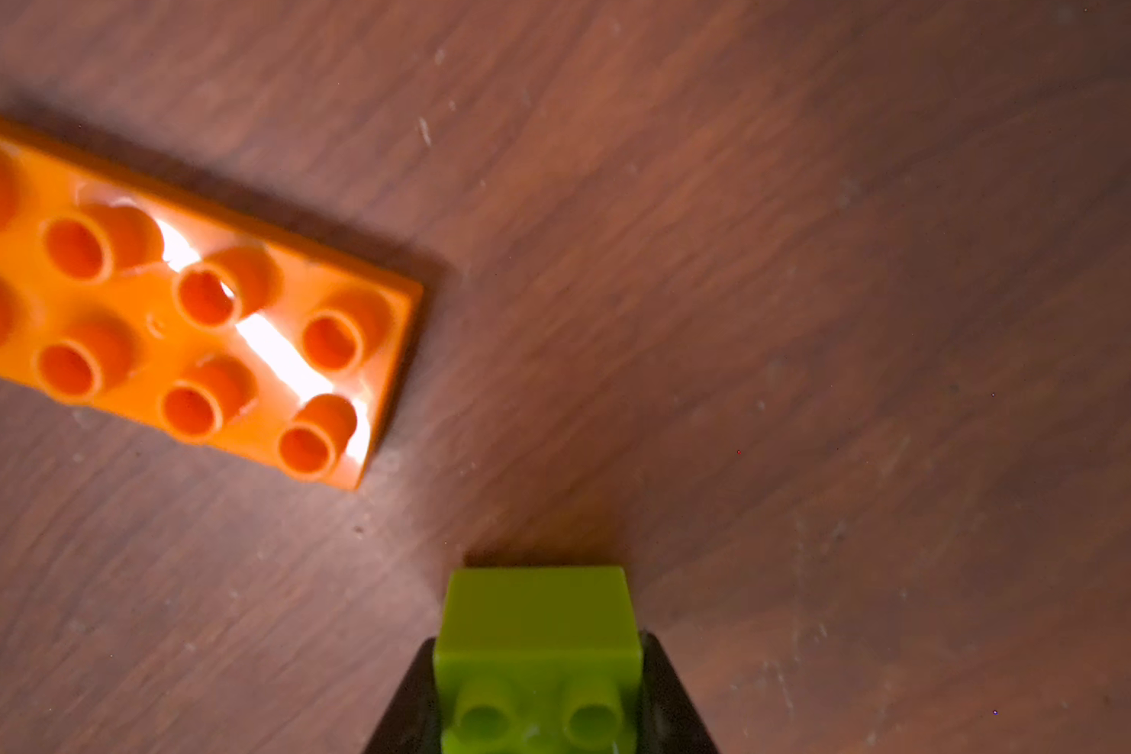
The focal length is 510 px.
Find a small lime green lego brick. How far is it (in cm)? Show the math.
Position in the image: (536, 654)
Endpoints: (439, 696), (636, 696)
Size in pixels = 636 - 439 = 197 px
Physical size: about 3.1 cm
Depth = focal length * physical size / size in pixels = 510 * 3.1 / 197 = 8.0 cm
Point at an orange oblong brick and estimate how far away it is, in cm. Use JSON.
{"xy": [99, 288], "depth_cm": 7.4}
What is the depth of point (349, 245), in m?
0.08
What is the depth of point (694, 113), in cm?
7.6
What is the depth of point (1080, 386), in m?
0.09
